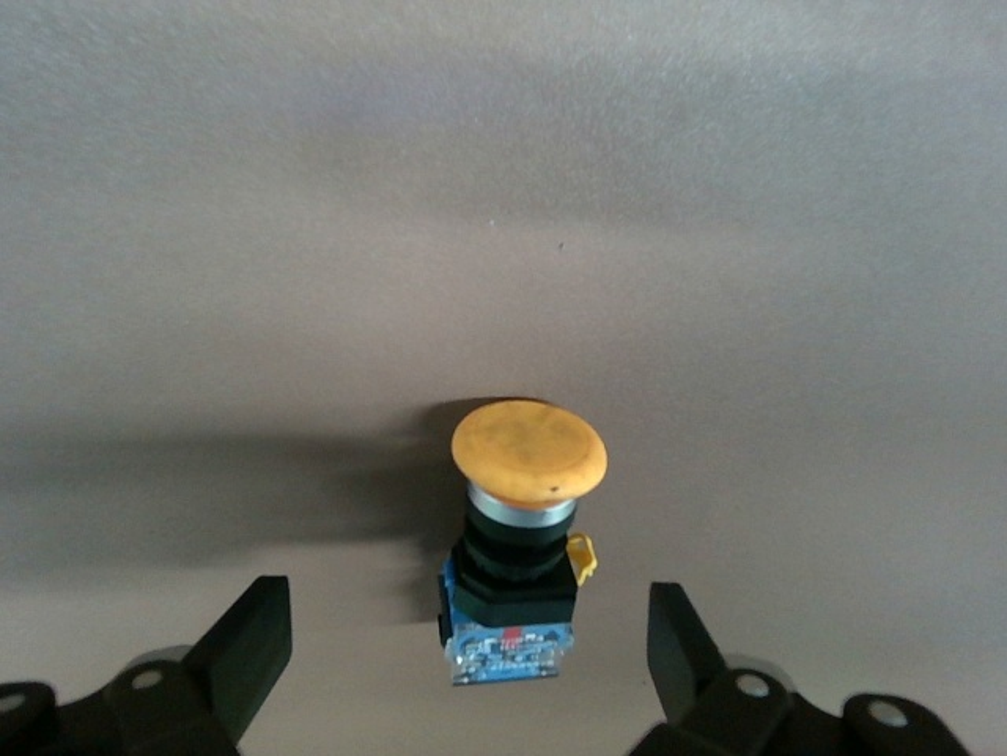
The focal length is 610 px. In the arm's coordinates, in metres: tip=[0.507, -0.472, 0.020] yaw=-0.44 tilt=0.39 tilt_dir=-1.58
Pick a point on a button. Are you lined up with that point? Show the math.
Button: at (516, 556)
Going straight down, the gripper lands at: (470, 615)
Offset right in the image: about 0.013 m
Offset up in the image: about 0.020 m
Image right, in the arm's axes = (cos(yaw), sin(yaw)) = (cos(-0.44), sin(-0.44)) = (0.905, -0.426)
Image up, in the arm's axes = (-sin(yaw), cos(yaw)) = (0.426, 0.905)
Move = offset right * image right + offset up * image up = 0.013 * (0.905, -0.426) + 0.020 * (0.426, 0.905) = (0.020, 0.013) m
Target = tip + move = (0.507, -0.472) + (0.020, 0.013) = (0.527, -0.459) m
Length of the move = sqrt(0.020^2 + 0.013^2) = 0.024 m
Lined up (within 0.02 m)? 0.024 >= 0.02, so no
